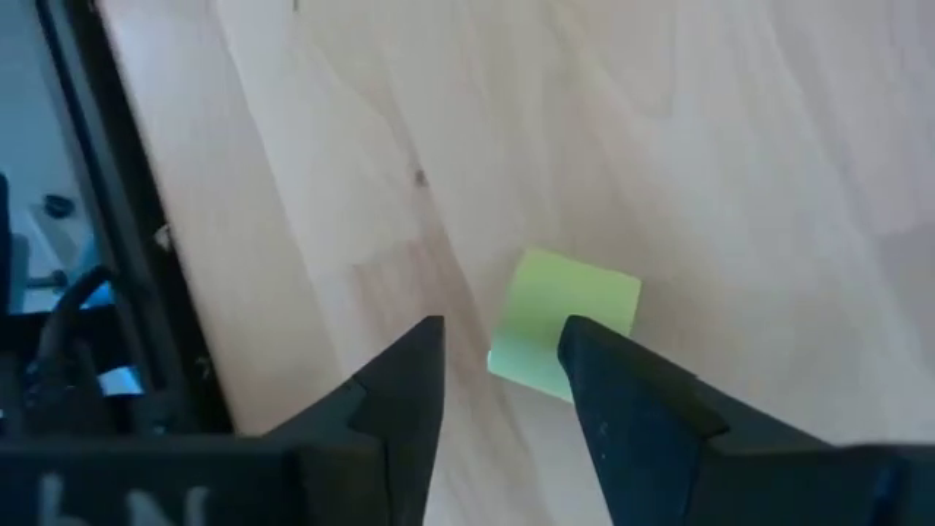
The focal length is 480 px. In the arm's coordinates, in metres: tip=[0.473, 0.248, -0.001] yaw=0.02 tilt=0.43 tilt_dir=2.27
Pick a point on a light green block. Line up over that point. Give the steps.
Light green block: pixel (574, 298)
Going straight down, the gripper lands at: (513, 344)
Offset right in the image ≈ 0.013 m
Offset up in the image ≈ 0.012 m
Image right, in the arm's axes = (cos(yaw), sin(yaw)) = (cos(0.02), sin(0.02)) = (1.000, 0.020)
Image up, in the arm's axes = (-sin(yaw), cos(yaw)) = (-0.020, 1.000)
Move = offset right × image right + offset up × image up = 0.013 × (1.000, 0.020) + 0.012 × (-0.020, 1.000) = (0.013, 0.012) m
Target = tip + move = (0.473, 0.248) + (0.013, 0.012) = (0.486, 0.260) m
Length of the move = √(0.013² + 0.012²) = 0.018 m
Lined up before the move (within 0.02 m)? 0.018 < 0.02, so yes
